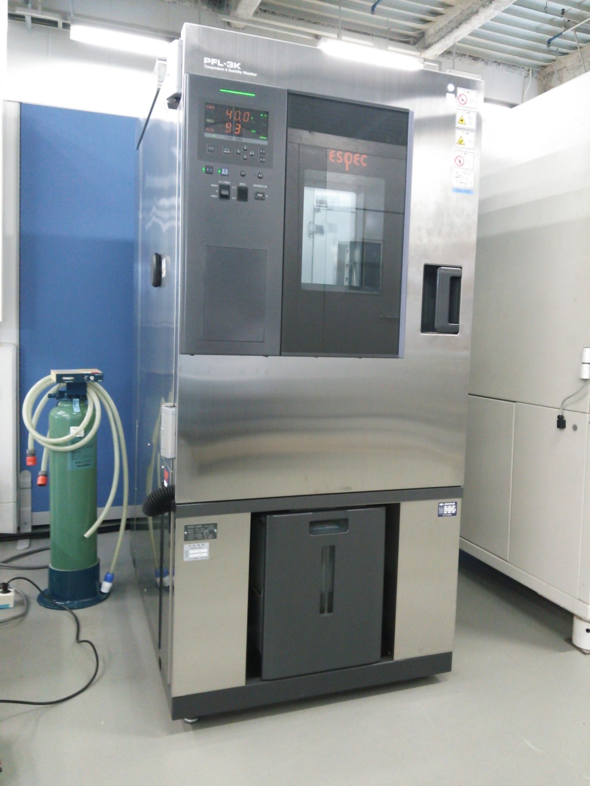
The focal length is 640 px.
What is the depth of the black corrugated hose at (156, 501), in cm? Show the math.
Edge pixels: (143, 503), (174, 503)
Physical size ≈ 8.1 cm
Apparent size = 174 − 143 = 31 px
Depth = focal length × physical size / apparent size = 640 × 8.1 / 31 = 167.2 cm
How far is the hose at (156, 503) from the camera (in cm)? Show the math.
Edge pixels: (142, 504), (174, 504)
Physical size ≈ 8.2 cm
Apparent size = 174 − 142 = 32 px
Depth = focal length × physical size / apparent size = 640 × 8.2 / 32 = 164.0 cm
